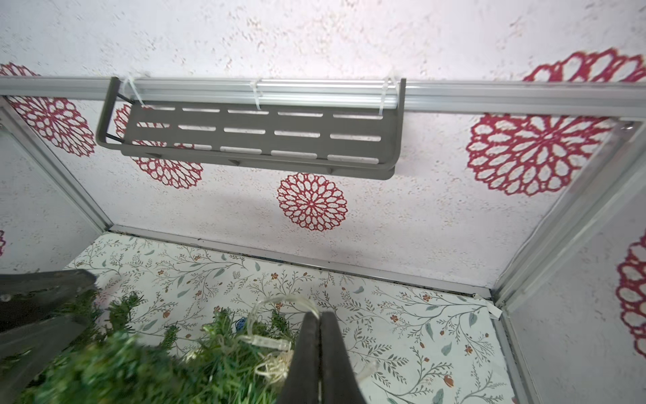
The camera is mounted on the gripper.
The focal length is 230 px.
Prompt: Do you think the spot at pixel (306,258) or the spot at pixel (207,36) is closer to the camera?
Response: spot at pixel (207,36)

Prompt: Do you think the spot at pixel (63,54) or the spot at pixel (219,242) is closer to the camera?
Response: spot at pixel (63,54)

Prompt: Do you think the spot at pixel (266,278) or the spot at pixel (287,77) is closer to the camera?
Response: spot at pixel (287,77)

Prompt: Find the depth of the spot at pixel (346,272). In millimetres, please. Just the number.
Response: 584

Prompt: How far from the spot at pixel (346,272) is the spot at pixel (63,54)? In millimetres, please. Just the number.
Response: 725

